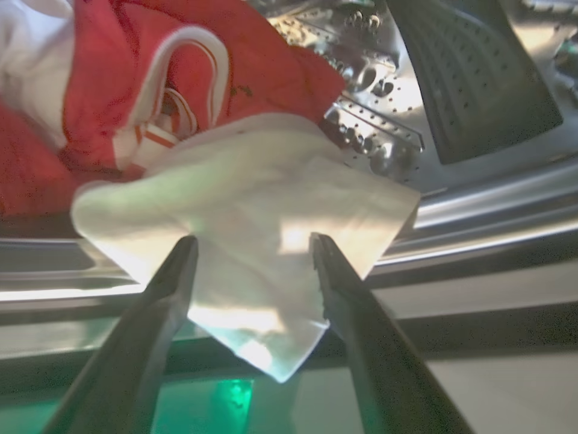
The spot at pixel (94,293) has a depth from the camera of 11.4 cm.
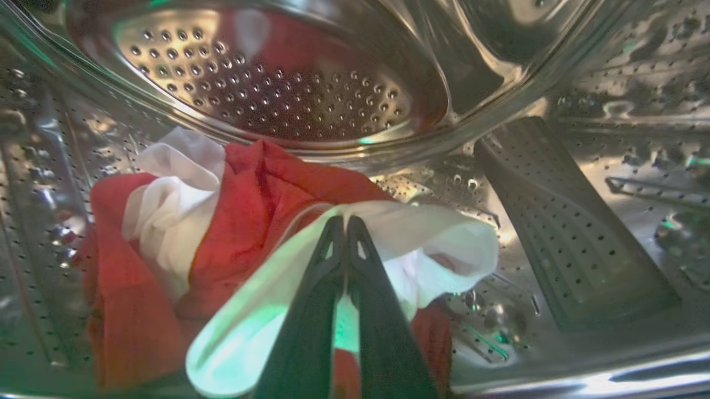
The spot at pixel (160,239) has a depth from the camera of 17.1 cm.
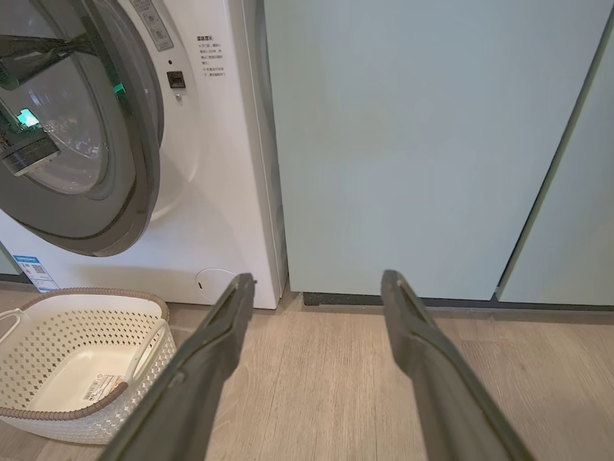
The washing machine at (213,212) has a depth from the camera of 54.9 cm.
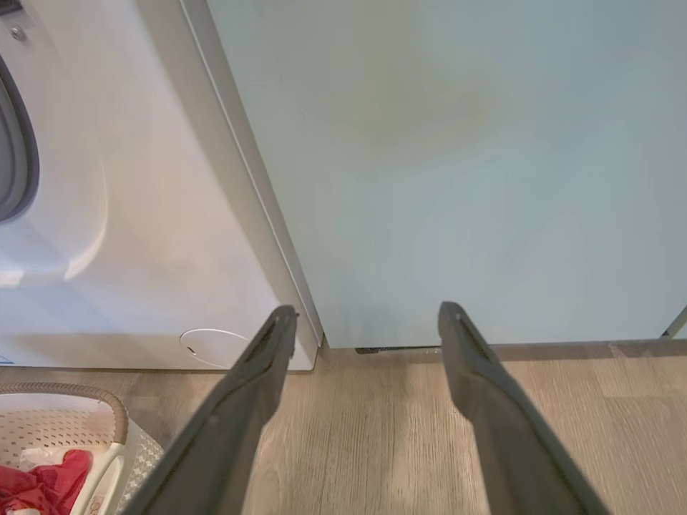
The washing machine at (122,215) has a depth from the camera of 31.0 cm.
